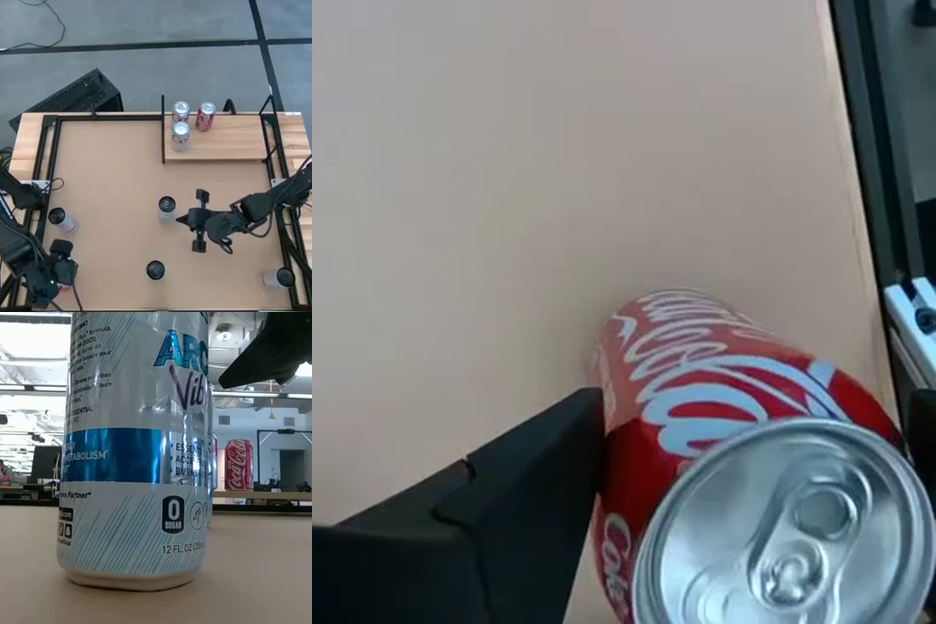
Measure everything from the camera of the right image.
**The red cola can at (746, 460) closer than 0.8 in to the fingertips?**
No.

